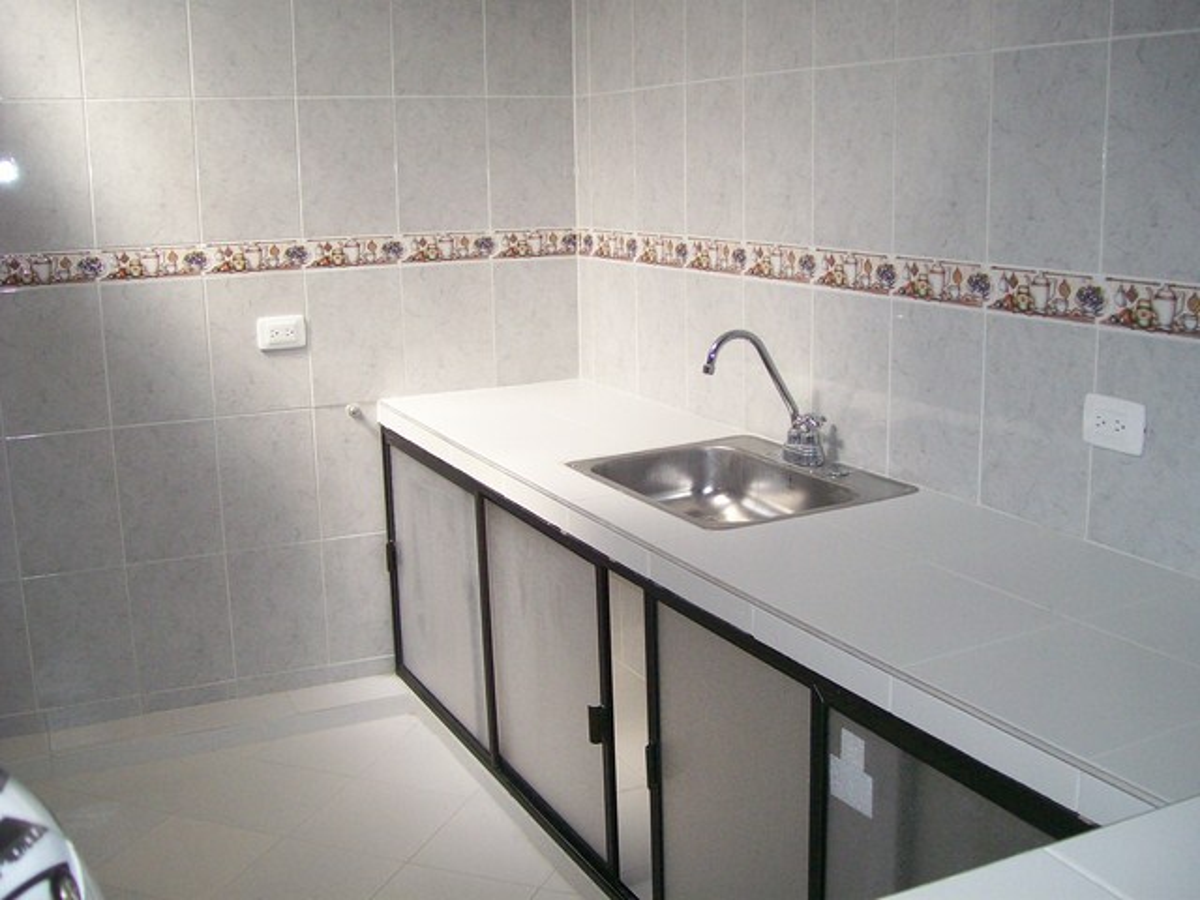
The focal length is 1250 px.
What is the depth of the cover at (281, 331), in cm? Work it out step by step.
Endpoints: (255, 333), (307, 333)
Actual size ≈ 13.0 cm
Size in the image = 307 - 255 = 52 px
Distance = focal length × actual size / size in the image = 1250 × 13.0 / 52 = 312.5 cm
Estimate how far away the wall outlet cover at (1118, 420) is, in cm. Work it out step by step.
Endpoints: (1082, 424), (1146, 424)
Actual size ≈ 9.6 cm
Size in the image = 1146 - 1082 = 64 px
Distance = focal length × actual size / size in the image = 1250 × 9.6 / 64 = 187.5 cm
